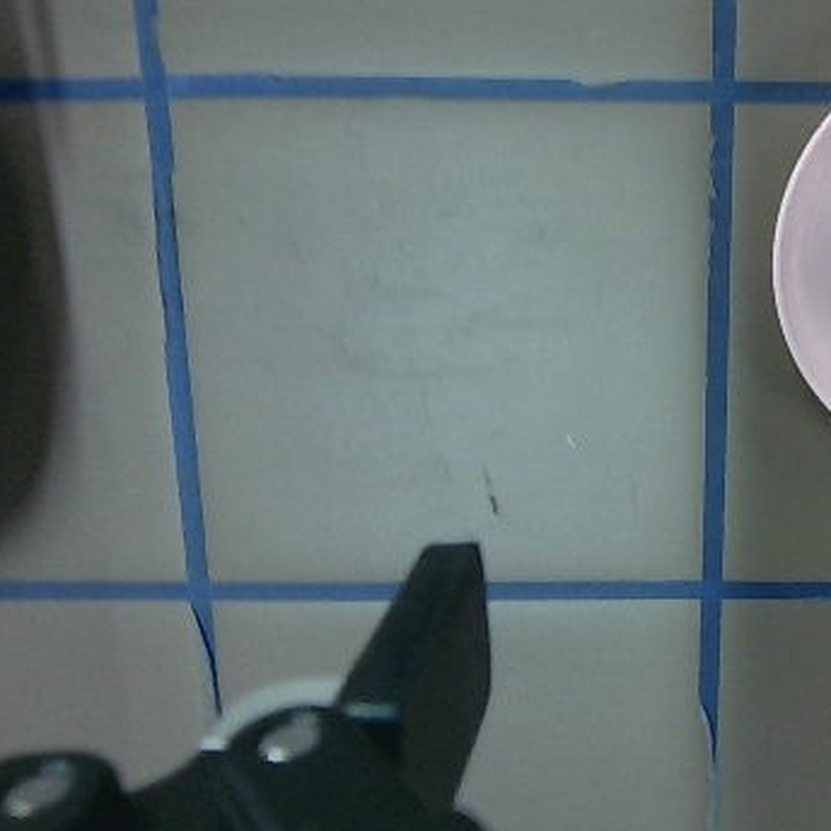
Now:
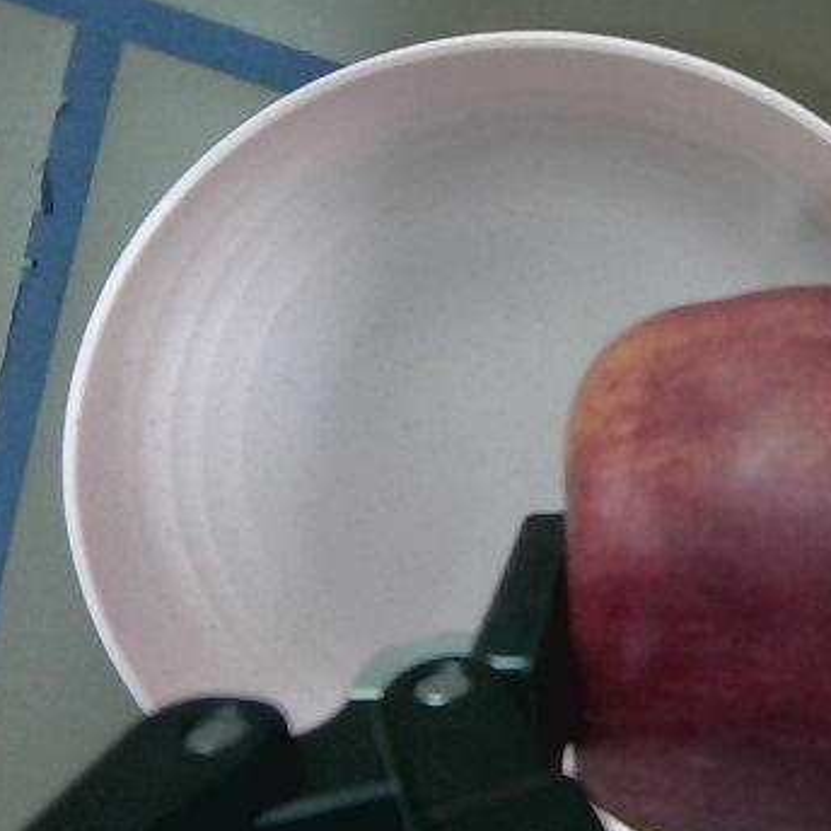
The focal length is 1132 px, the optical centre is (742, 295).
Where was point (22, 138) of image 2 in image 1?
[698, 165]
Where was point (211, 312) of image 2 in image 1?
[814, 217]
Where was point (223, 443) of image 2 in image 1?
[829, 283]
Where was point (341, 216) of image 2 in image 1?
out of view
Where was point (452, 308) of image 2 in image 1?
out of view
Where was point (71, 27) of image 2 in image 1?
[709, 105]
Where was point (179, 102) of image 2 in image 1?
[766, 124]
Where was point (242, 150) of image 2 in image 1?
[825, 129]
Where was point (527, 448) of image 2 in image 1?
out of view
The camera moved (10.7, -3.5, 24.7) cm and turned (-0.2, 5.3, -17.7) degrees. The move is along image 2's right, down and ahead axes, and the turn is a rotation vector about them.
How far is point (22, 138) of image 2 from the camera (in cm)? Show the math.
Same point in image 1: (698, 165)
Lens distortion: small
With the camera's turn undone = (698, 165) rotated by (0.2, -5.3, 17.7) degrees = (637, 137)
Disparity in x = 637 - 22 = 615 px
Pixels from centre = 637 - 742 = -105 px
Depth = (focal length * move right - pixels from centre * move ahead) / disparity = (1132 * 10.7 - (-105) * 24.7) / 615 = (12112.4 - (-2593.5)) / 615 = 14705.9 / 615 = 23.9 cm
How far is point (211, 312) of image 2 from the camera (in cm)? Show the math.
Same point in image 1: (814, 217)
Lens distortion: small
With the camera's turn undone = (814, 217) rotated by (0.2, -5.3, 17.7) degrees = (732, 223)
Disparity in x = 732 - 211 = 521 px
Pixels from centre = 732 - 742 = -10 px
Depth = (focal length * move right - pixels from centre * move ahead) / disparity = (1132 * 10.7 - (-10) * 24.7) / 521 = (12112.4 - (-247)) / 521 = 12359.4 / 521 = 23.7 cm
